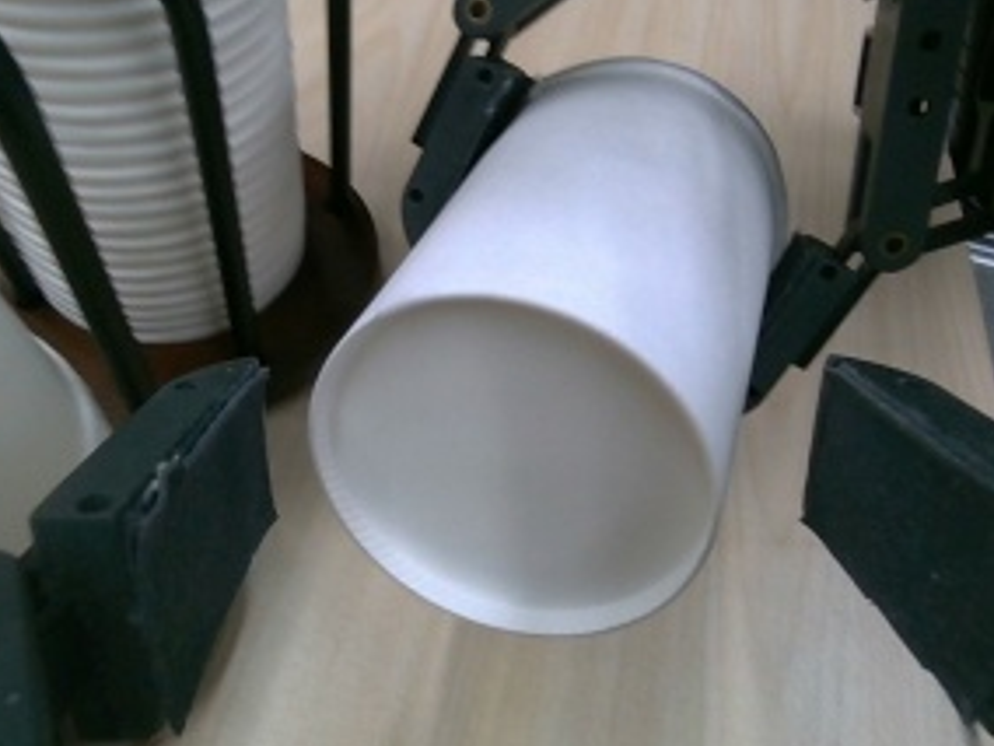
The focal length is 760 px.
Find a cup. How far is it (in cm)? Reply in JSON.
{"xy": [533, 380], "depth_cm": 8.9}
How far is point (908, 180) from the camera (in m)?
0.128
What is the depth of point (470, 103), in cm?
14.4
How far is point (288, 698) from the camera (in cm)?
16.6
